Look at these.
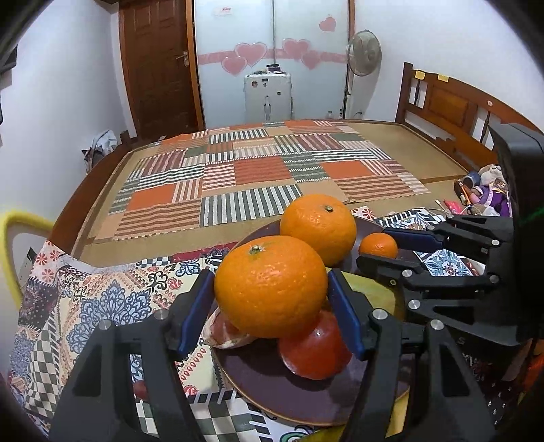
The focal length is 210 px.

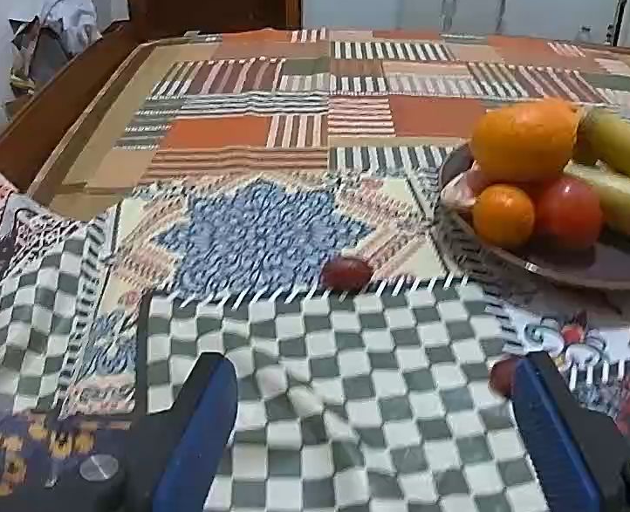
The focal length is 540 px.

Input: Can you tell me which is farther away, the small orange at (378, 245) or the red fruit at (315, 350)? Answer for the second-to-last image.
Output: the small orange
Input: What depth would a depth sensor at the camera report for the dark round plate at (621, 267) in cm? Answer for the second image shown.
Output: approx. 29.2 cm
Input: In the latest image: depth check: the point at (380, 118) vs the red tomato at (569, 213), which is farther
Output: the point at (380, 118)
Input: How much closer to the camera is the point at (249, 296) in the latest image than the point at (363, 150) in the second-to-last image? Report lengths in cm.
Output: 53.3 cm
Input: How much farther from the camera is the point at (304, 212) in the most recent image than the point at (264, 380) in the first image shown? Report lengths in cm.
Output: 26.2 cm
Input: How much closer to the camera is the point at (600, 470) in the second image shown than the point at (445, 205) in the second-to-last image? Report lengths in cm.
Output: 48.1 cm
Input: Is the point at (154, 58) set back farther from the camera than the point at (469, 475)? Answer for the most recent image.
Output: yes
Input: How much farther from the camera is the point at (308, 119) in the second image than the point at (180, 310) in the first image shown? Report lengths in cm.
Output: 83.2 cm
